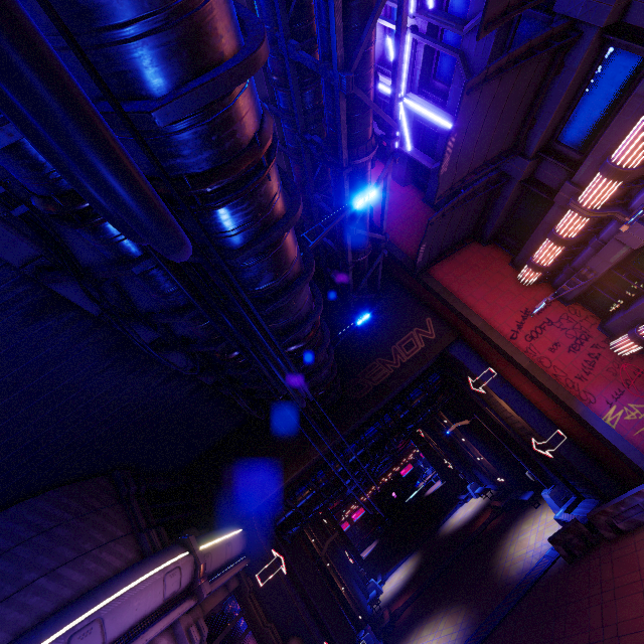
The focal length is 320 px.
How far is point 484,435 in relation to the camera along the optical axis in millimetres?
21969

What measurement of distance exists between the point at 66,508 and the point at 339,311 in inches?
548

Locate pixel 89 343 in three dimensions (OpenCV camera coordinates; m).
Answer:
(-4.87, 0.45, 6.74)

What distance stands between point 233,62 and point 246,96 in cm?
50

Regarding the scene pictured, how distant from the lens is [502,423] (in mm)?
17000

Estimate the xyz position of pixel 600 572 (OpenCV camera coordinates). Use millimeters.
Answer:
(9680, 8700, 11203)

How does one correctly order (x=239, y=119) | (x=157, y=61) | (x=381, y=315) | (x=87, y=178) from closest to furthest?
(x=87, y=178) < (x=157, y=61) < (x=239, y=119) < (x=381, y=315)

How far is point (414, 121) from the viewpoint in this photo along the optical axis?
15.9 meters

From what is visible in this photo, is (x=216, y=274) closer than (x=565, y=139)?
Yes

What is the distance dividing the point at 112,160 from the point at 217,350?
23.0ft

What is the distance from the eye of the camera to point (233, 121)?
3254mm

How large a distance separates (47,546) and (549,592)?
659 inches

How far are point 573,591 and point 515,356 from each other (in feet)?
27.7

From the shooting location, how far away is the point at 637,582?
983 cm

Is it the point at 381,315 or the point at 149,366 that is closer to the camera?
the point at 149,366

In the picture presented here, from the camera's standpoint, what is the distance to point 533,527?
16.9 meters

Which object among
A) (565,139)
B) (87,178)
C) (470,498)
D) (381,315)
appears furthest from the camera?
(470,498)

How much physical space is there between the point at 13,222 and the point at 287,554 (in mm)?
17344

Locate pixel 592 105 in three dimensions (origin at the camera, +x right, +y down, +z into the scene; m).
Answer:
(8.79, -7.06, 10.48)

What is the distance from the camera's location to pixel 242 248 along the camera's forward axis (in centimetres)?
444

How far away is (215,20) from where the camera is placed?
2668 mm

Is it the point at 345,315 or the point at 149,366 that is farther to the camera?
the point at 345,315

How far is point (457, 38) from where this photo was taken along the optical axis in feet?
41.3
